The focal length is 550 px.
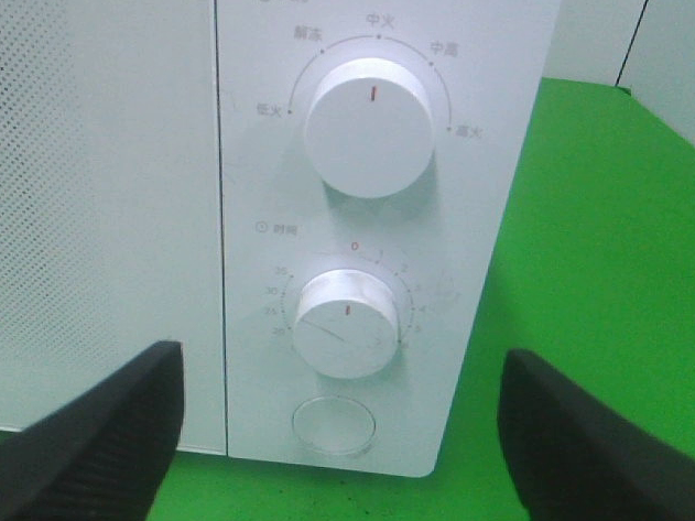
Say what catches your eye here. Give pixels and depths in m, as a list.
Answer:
- round button (335, 426): 0.239 m

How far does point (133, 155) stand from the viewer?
18.0 centimetres

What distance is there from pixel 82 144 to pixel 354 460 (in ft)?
0.560

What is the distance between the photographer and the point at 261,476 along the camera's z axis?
26.4 cm

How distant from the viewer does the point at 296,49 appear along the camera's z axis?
0.520 feet

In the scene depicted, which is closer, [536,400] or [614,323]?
[536,400]

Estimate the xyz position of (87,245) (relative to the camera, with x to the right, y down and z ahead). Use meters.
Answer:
(-0.094, -0.006, 0.200)

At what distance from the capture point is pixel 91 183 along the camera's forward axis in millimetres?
187

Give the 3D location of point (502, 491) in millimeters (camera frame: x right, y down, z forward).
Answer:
(74, 110, 269)

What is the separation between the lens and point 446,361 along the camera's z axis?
8.60 inches

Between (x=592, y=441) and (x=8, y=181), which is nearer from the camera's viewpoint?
(x=592, y=441)

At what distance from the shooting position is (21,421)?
251mm

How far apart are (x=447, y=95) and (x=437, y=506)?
0.189 meters

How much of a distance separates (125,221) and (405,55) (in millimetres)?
111

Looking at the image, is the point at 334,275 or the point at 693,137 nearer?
the point at 334,275

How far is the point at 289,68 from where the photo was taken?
162 millimetres

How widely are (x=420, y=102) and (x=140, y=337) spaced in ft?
0.477

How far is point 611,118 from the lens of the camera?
785 millimetres
